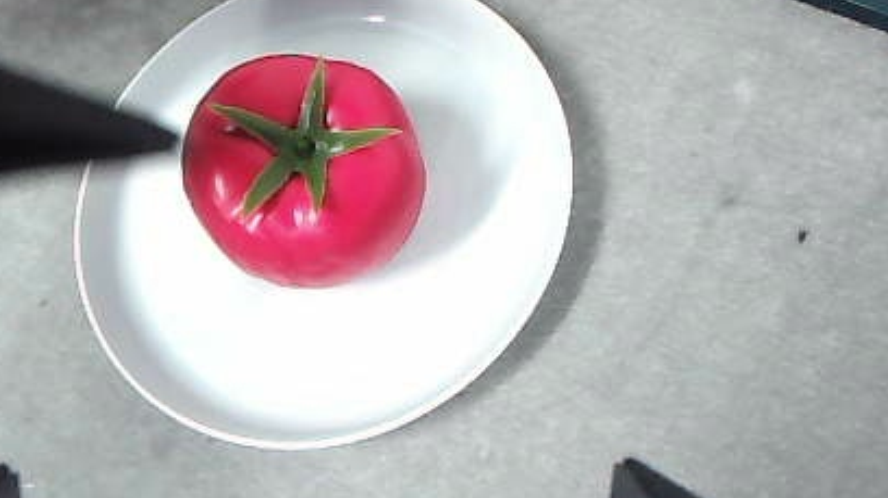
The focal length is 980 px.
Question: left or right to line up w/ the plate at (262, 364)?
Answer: left

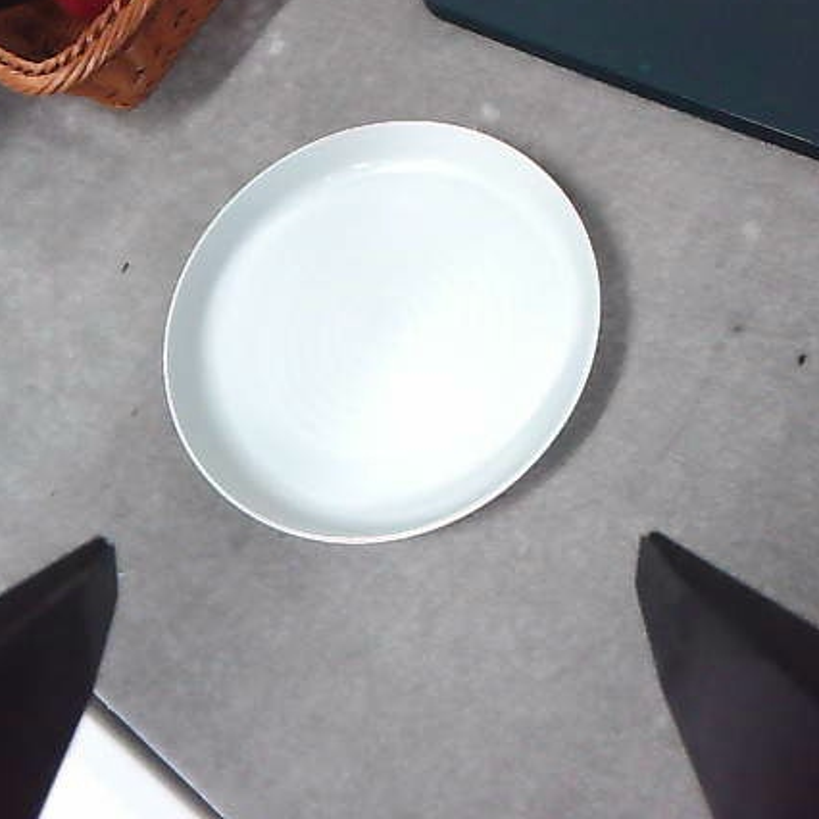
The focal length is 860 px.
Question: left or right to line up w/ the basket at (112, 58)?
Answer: left

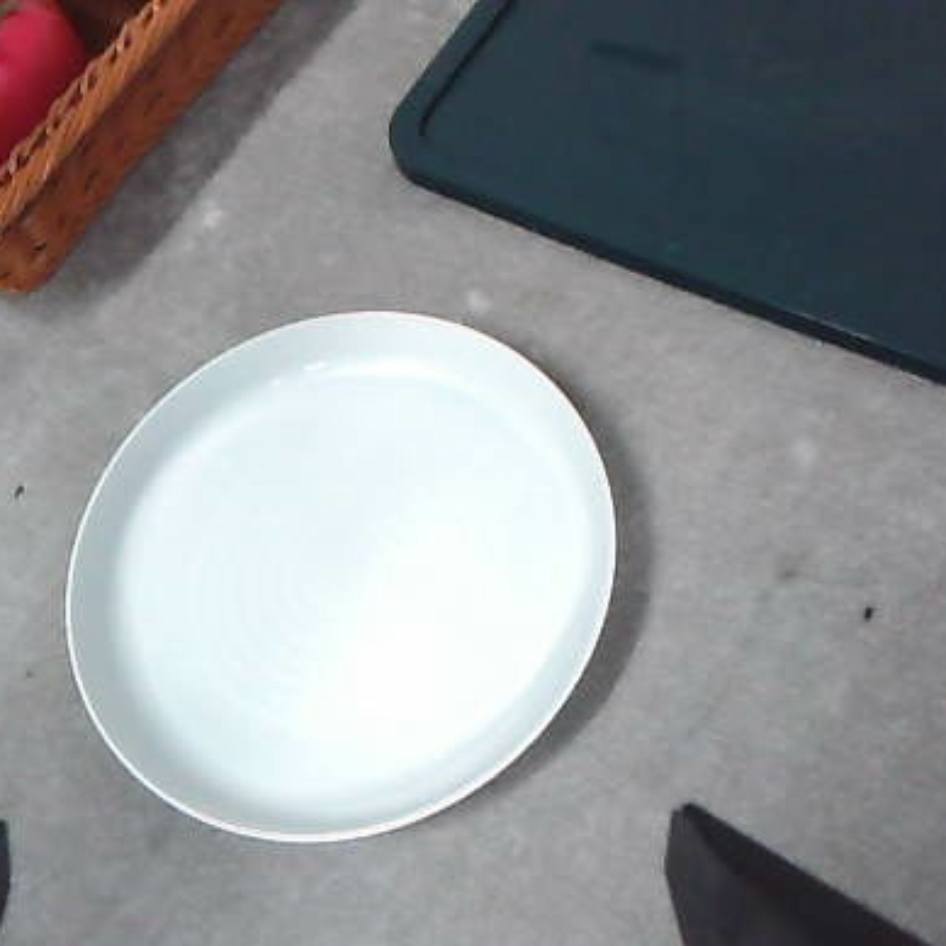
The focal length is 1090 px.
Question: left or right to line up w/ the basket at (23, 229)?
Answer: left

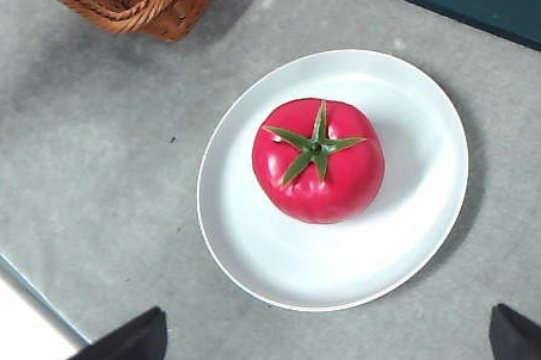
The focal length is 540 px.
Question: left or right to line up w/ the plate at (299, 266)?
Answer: left

